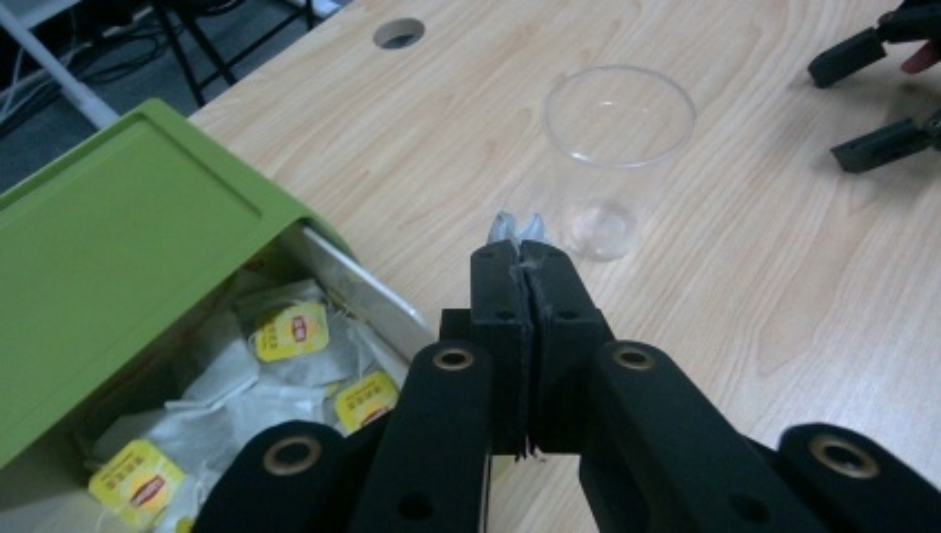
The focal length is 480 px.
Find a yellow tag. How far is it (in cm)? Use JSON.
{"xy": [136, 483], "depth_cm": 19.4}
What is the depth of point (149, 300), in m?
0.162
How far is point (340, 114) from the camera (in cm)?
40.0
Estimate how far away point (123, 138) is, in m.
0.213
